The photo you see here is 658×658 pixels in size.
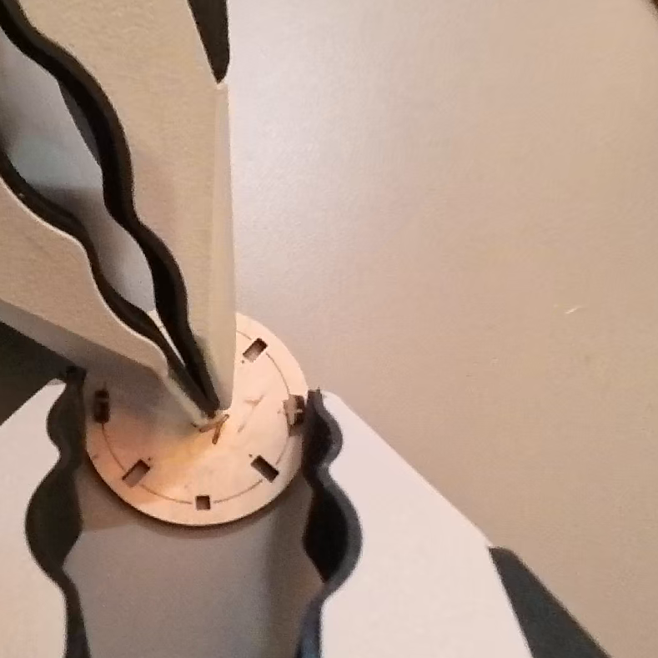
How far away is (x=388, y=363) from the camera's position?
17.1 cm

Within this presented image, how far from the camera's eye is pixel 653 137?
8.81 inches

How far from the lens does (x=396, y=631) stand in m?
0.076

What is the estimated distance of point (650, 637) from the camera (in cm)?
15.7

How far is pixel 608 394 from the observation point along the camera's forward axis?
0.183 metres

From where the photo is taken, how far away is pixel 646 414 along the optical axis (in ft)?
0.600
